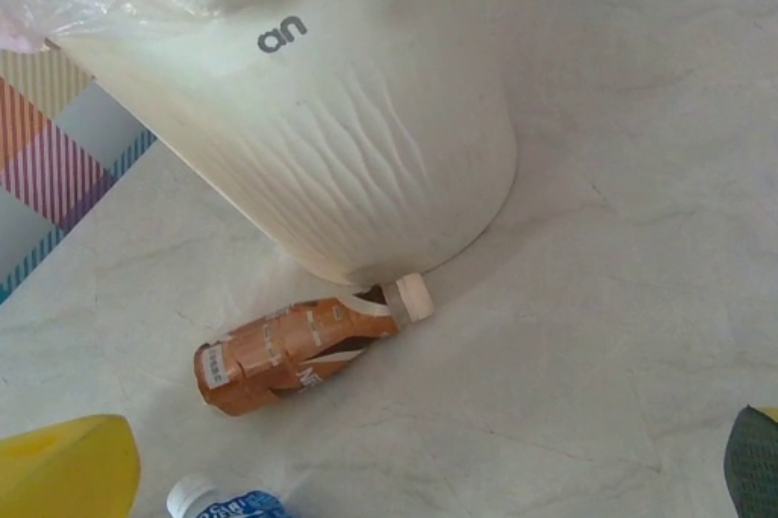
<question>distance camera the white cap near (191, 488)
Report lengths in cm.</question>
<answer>Estimated at 36.5 centimeters.</answer>
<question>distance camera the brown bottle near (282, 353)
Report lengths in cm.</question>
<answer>Estimated at 38.9 centimeters.</answer>
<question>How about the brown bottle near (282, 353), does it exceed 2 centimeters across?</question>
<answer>yes</answer>
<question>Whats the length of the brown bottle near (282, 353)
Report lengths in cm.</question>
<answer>I'd guess 16.1 centimeters.</answer>
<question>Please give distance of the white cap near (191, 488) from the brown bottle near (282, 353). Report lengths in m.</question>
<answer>I get 0.097 meters.</answer>
